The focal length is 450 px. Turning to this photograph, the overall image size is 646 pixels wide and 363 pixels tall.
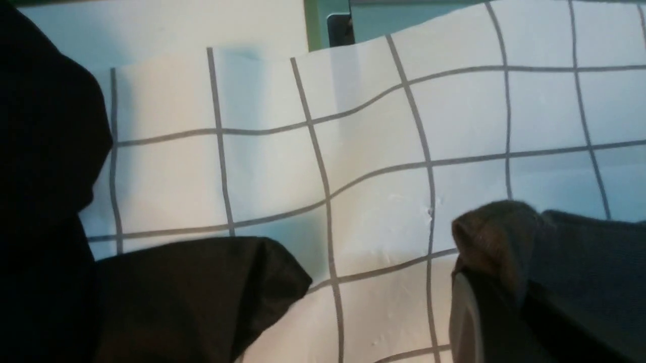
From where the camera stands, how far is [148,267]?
0.566 feet

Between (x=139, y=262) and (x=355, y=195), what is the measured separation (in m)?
0.086

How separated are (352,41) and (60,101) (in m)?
0.124

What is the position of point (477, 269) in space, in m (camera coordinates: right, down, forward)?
(0.037, 0.020, 0.112)

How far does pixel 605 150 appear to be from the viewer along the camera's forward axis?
8.38 inches

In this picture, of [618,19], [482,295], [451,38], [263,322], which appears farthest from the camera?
[618,19]

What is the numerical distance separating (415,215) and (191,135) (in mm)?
92

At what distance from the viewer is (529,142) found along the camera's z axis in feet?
0.672

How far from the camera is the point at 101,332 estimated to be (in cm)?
16.6

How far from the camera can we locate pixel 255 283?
161mm

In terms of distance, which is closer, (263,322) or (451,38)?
(263,322)

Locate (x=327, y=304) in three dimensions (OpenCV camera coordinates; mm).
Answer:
(1, 42, 163)

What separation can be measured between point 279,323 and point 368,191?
0.194ft

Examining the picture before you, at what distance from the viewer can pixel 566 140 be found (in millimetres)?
211

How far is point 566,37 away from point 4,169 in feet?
0.756

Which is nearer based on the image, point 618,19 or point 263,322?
point 263,322

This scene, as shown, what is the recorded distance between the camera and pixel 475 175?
19.0 cm

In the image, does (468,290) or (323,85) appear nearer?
(468,290)

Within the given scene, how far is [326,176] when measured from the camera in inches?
7.53

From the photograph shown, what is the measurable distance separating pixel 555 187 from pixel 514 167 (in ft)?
0.073

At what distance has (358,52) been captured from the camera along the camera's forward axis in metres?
0.210

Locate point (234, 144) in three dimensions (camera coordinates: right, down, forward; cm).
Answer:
(-3.5, -1.7, 17.9)

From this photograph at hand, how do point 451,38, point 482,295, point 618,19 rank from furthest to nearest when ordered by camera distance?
point 618,19 → point 451,38 → point 482,295
